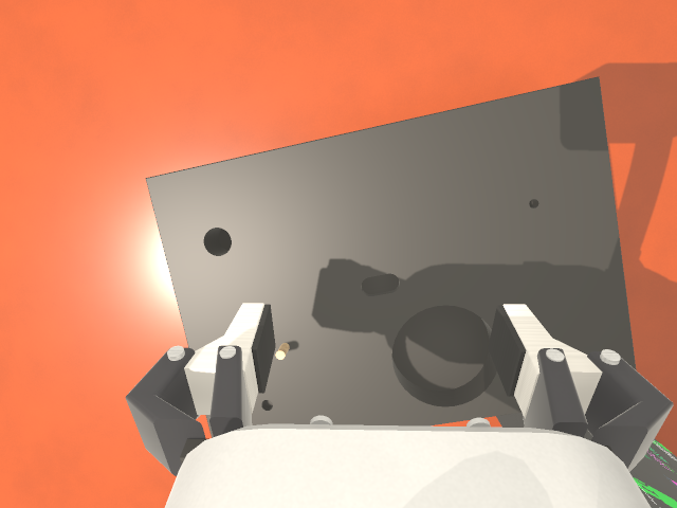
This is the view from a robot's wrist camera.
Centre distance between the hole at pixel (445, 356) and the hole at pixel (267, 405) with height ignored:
9.1cm
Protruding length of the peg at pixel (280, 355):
1.1cm
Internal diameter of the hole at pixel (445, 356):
5.0cm
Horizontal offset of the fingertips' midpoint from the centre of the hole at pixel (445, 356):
4.3cm
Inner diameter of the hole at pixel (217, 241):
1.4cm
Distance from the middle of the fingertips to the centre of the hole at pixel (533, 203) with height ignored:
8.0cm
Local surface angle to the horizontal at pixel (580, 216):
0°
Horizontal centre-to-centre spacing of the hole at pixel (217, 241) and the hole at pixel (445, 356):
12.1cm
